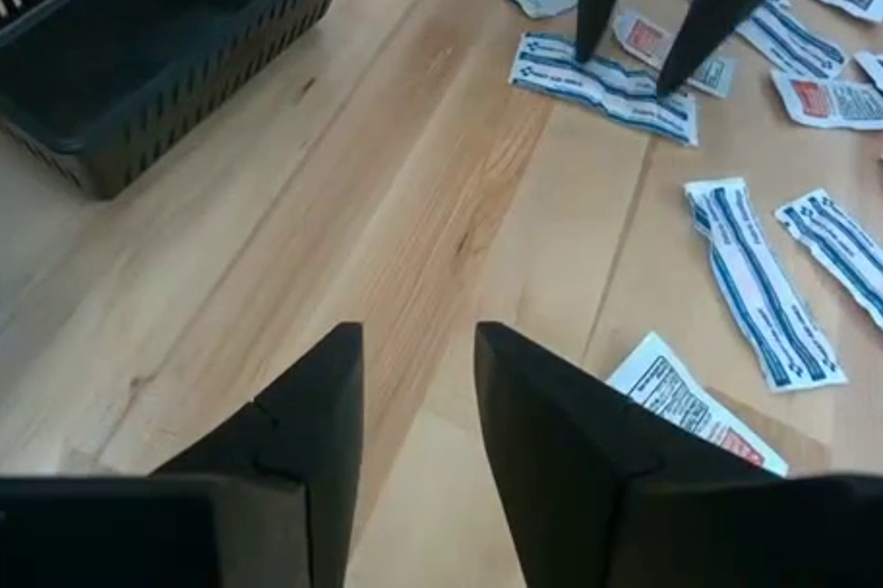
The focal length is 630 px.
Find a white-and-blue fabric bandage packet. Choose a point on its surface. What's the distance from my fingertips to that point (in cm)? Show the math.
Where the fingertips would meet: pixel (424, 355), depth ≈ 11.0 cm
White-and-blue fabric bandage packet: pixel (769, 308), depth ≈ 24.4 cm
Ahead = object depth - fingertip depth = 24.4 - 11.0 = 13.4 cm
Right of the fingertips ≈ 14.8 cm
Down from the fingertips ≈ 0.5 cm
Total distance = √(ahead² + right² + down²) = √(13.4² + 14.8² + 0.5²) = 20.0 cm
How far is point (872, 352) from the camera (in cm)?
24.2
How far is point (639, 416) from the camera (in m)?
0.071
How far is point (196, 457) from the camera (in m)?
0.061
